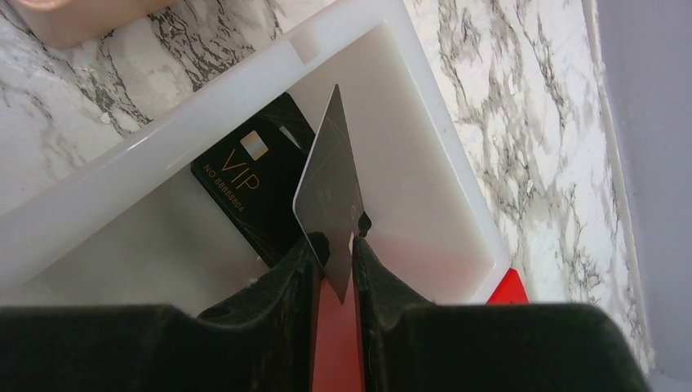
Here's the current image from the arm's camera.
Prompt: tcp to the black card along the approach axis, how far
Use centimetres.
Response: approximately 2.7 centimetres

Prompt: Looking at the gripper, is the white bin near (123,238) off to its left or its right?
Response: left

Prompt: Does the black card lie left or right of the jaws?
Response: left

